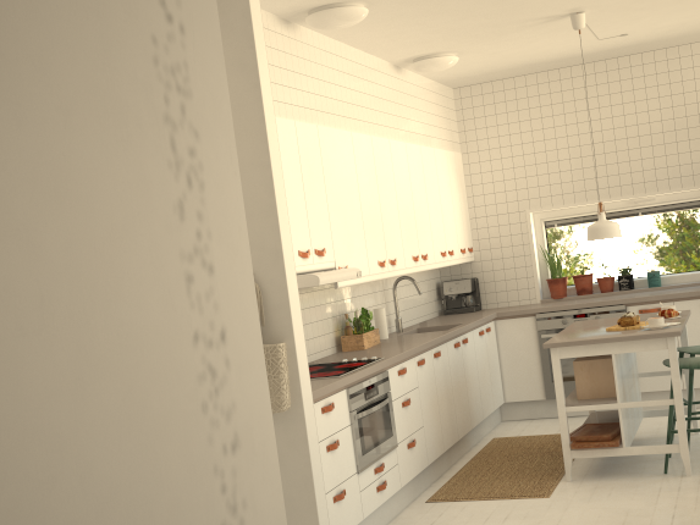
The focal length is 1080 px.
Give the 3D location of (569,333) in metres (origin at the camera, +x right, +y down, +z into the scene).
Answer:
(1.42, 0.46, 7.05)

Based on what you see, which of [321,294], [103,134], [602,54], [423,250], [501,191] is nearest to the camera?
[103,134]

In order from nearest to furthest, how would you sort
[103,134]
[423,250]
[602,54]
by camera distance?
[103,134]
[423,250]
[602,54]

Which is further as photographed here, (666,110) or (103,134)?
(666,110)

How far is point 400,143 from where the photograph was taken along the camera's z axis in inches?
311

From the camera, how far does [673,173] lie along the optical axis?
9.11m

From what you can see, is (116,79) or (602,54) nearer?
(116,79)

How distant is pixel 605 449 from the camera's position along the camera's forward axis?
6.58m

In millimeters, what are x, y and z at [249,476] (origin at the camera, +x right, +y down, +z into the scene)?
(-164, 352, 1757)

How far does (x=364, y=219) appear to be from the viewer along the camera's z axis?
6935 millimetres

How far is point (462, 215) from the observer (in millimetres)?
9434

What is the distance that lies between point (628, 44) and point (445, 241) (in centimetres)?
207

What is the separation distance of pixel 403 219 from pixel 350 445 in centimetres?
255

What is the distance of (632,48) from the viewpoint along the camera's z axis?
8844mm

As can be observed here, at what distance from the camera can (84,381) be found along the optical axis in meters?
1.35

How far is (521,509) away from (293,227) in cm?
205

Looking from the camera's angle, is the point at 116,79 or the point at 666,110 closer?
the point at 116,79

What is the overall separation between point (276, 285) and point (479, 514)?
207 cm

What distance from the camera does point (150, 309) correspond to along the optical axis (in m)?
1.53

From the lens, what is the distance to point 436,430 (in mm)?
7091

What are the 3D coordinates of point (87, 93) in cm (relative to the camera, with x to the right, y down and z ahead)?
(-35, -23, 144)

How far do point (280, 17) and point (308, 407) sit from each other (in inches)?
89.7

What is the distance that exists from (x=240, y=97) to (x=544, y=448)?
156 inches
